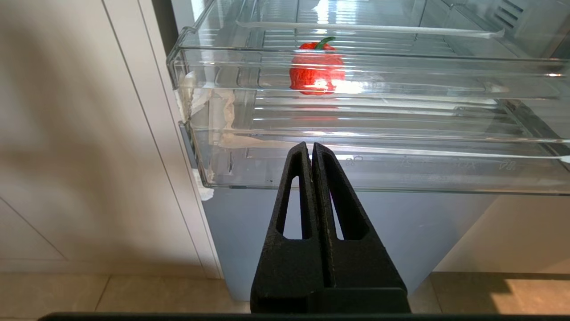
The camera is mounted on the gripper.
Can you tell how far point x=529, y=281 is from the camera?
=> Depth: 41 in.
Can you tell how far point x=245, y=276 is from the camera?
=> Depth: 33 in.
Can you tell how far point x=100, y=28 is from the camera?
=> Depth: 17 in.
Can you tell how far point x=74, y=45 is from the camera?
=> Depth: 18 in.
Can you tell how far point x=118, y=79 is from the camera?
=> Depth: 19 in.
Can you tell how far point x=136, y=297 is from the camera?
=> Depth: 39 in.
